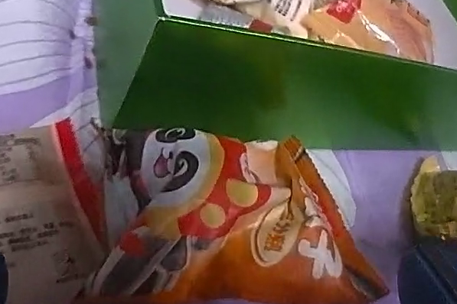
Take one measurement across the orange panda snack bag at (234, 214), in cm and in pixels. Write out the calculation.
True span ≈ 4.8 cm
Endpoints: (234, 297), (235, 140)
Span in pixels = √((235 − 234)² + (297 − 140)²) = 157 px
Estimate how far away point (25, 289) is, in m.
0.128
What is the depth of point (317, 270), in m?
0.130
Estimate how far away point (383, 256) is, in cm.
20.6
